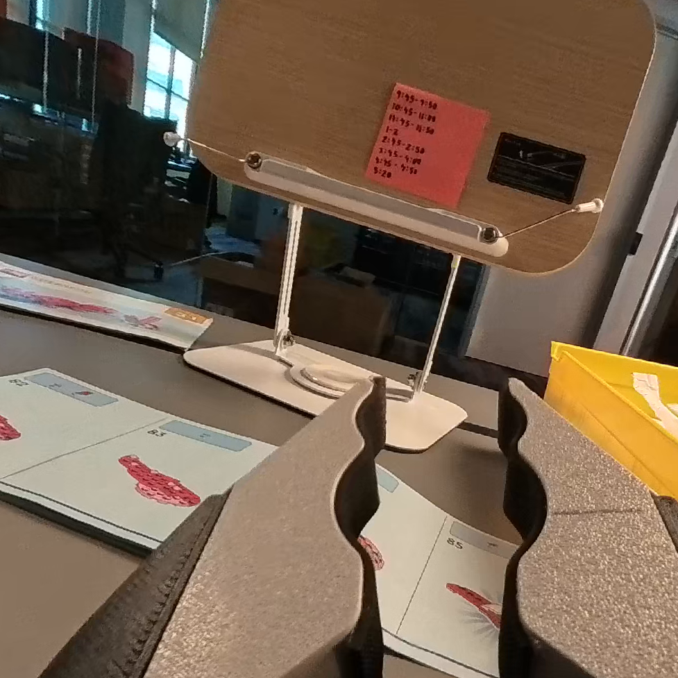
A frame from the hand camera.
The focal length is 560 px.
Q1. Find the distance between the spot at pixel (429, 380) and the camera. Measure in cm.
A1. 63.5 cm

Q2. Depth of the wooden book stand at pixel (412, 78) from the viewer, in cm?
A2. 48.0 cm

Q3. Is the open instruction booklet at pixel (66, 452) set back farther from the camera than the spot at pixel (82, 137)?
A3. no

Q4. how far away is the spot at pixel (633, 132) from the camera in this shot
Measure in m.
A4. 3.769 m

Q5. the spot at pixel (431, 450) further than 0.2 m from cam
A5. yes

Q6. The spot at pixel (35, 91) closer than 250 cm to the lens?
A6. no

